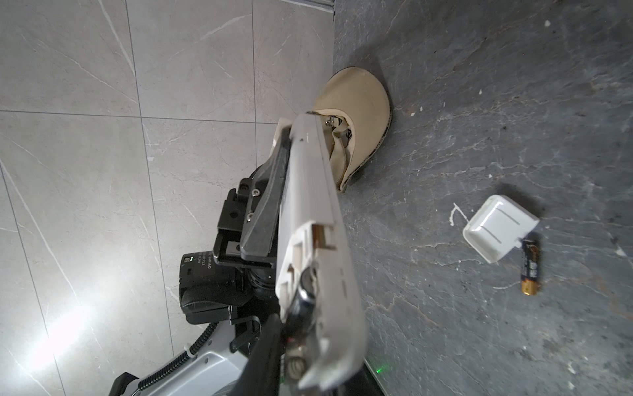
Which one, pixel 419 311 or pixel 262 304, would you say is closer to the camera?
pixel 262 304

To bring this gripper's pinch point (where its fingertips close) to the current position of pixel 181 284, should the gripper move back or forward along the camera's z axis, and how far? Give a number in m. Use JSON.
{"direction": "forward", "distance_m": 0.117}

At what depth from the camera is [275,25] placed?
0.543 metres

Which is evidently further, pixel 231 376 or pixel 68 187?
pixel 68 187

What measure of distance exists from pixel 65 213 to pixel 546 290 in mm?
791

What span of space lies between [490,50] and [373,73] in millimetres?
191

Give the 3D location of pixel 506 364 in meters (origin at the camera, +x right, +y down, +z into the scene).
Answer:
(0.198, 0.150, 0.215)

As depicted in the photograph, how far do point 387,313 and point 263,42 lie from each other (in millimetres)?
617

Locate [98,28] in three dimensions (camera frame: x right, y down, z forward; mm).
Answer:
(-407, -319, 441)

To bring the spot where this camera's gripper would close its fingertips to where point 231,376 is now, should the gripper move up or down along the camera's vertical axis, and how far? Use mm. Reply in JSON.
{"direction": "down", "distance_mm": 138}

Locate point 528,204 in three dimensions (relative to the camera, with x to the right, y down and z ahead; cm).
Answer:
(19.7, 0.4, 19.3)

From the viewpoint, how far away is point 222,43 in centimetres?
51.4

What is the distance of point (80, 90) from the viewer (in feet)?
1.483

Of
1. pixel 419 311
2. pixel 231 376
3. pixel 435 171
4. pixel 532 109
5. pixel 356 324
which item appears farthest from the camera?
pixel 419 311

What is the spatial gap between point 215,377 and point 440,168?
0.349 metres

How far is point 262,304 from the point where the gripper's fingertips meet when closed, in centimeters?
17.2

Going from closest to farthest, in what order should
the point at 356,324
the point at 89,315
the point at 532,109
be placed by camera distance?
1. the point at 356,324
2. the point at 532,109
3. the point at 89,315

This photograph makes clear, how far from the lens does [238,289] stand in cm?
23.1

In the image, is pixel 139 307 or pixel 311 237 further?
pixel 139 307

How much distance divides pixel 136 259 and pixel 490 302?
27.16 inches

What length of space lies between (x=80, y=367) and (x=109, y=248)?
31.6 centimetres

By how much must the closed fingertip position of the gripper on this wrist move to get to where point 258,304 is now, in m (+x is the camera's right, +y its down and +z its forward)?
(-0.049, 0.060, 0.154)

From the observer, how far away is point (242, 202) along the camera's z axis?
0.189 m

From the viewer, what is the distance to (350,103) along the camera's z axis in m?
0.405

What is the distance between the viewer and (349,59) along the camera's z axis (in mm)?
450

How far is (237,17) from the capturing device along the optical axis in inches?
20.24

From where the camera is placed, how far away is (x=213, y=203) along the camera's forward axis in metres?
0.582
